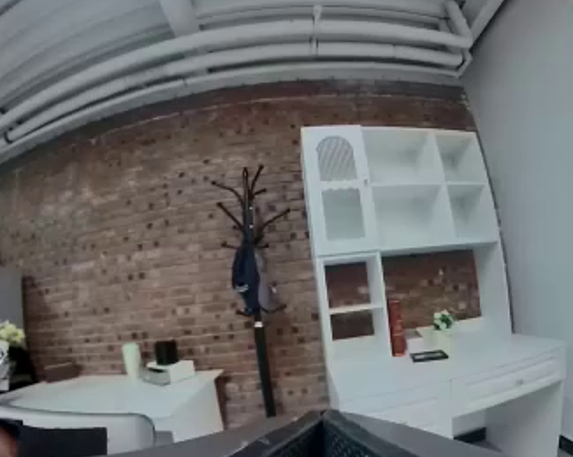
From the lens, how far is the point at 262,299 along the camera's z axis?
1150mm

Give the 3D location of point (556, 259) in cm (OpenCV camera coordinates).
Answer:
(131.7, 8.4, 91.3)

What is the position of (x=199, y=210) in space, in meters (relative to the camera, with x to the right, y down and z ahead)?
(-0.513, -0.117, 1.574)

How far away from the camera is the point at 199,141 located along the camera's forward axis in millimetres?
1691

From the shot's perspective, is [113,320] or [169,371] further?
[113,320]

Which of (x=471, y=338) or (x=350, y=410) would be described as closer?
(x=350, y=410)

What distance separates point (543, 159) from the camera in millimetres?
1010

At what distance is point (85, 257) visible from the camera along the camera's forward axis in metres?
1.56

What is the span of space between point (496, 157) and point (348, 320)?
54.62 inches

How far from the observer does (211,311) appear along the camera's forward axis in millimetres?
1422

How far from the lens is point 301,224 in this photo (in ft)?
4.99

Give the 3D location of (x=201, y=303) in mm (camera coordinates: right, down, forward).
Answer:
(-490, 407, 1438)

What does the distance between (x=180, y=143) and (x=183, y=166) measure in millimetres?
173

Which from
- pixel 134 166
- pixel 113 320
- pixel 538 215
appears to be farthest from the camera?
pixel 134 166

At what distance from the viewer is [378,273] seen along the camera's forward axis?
1150 mm

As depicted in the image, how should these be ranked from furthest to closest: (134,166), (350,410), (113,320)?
(134,166)
(113,320)
(350,410)

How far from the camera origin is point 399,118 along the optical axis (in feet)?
5.48

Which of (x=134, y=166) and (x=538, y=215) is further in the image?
(x=134, y=166)

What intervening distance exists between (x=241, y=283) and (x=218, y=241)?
43.9 centimetres

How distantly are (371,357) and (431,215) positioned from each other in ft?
2.74

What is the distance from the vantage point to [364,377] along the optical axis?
2.783 feet

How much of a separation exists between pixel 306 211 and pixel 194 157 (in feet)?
2.58

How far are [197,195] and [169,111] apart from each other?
69.3 centimetres
